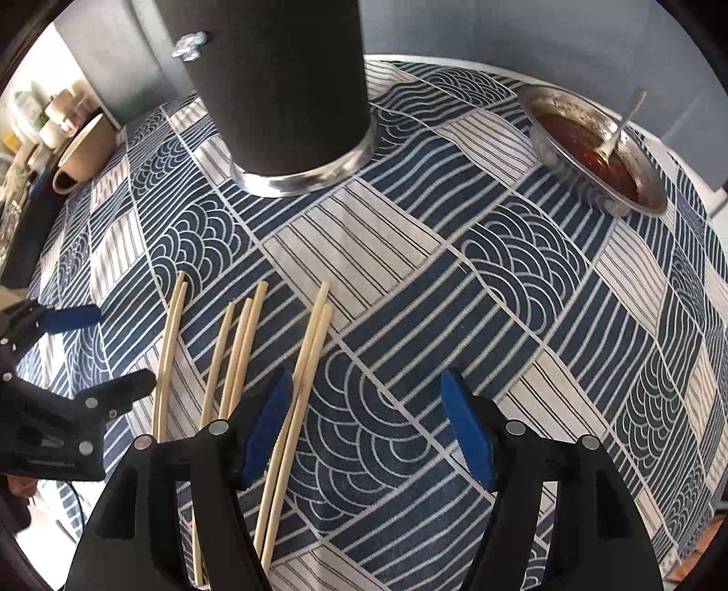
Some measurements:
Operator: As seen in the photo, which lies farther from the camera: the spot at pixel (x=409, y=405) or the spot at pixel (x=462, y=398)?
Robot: the spot at pixel (x=409, y=405)
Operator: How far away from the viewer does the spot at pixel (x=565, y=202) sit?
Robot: 153 mm
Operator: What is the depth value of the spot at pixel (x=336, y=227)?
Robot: 155 mm
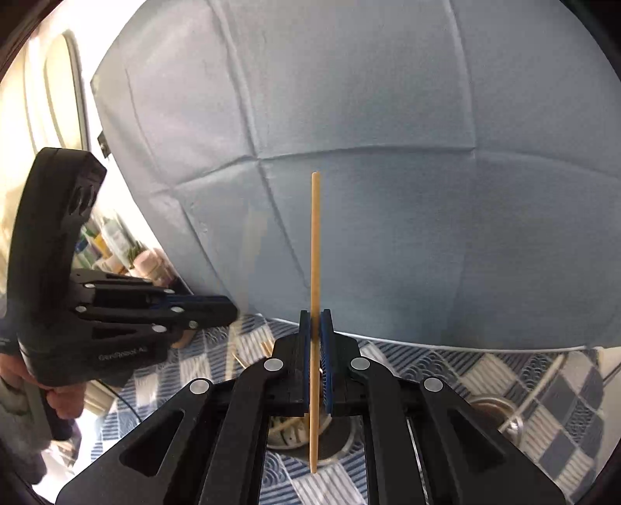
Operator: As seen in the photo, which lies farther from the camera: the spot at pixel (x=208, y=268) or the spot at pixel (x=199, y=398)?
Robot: the spot at pixel (x=208, y=268)
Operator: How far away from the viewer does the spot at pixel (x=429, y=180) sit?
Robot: 181 mm
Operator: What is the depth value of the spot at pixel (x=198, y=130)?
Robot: 234 mm
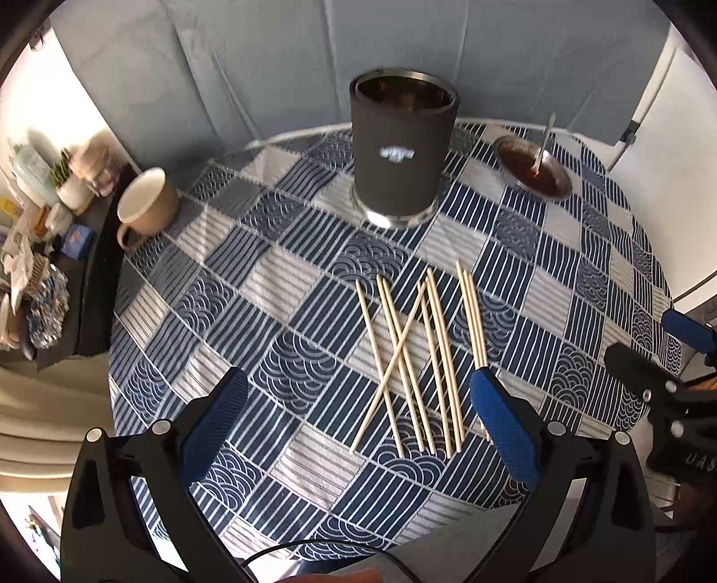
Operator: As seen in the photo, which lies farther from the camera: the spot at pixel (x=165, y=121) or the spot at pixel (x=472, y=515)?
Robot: the spot at pixel (x=165, y=121)
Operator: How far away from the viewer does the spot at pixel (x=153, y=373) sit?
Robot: 267 mm
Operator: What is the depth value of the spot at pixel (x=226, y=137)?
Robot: 376 mm
